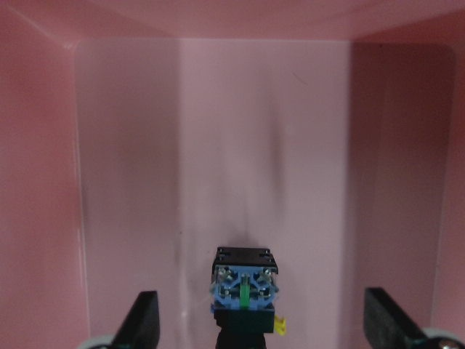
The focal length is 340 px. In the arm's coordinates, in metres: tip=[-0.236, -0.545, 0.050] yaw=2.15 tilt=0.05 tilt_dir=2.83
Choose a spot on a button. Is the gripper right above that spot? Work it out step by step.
Button: at (244, 291)
Where the gripper would land: (255, 282)
Error right in the image ≈ -0.006 m
Error up in the image ≈ -0.005 m
Image right, in the arm's axes = (cos(yaw), sin(yaw)) = (cos(2.15), sin(2.15)) = (-0.547, 0.837)
Image up, in the arm's axes = (-sin(yaw), cos(yaw)) = (-0.837, -0.547)
Move = error right * image right + error up * image up = -0.006 * (-0.547, 0.837) + (-0.005) * (-0.837, -0.547) = (0.007, -0.002) m
Target = tip + move = (-0.236, -0.545) + (0.007, -0.002) = (-0.229, -0.547) m
Length of the move = sqrt(0.007^2 + (-0.002)^2) = 0.007 m
Lined up (within 0.02 m)? 0.007 < 0.02, so yes
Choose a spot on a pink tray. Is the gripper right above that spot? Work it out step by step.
Pink tray: at (43, 182)
Where the gripper would land: (255, 282)
Error right in the image ≈ -0.104 m
Error up in the image ≈ 0.056 m
Image right, in the arm's axes = (cos(yaw), sin(yaw)) = (cos(2.15), sin(2.15)) = (-0.547, 0.837)
Image up, in the arm's axes = (-sin(yaw), cos(yaw)) = (-0.837, -0.547)
Move = error right * image right + error up * image up = -0.104 * (-0.547, 0.837) + 0.056 * (-0.837, -0.547) = (0.010, -0.118) m
Target = tip + move = (-0.236, -0.545) + (0.010, -0.118) = (-0.226, -0.663) m
Length of the move = sqrt(0.010^2 + (-0.118)^2) = 0.118 m
Lined up (within 0.02 m)? 0.118 >= 0.02, so no
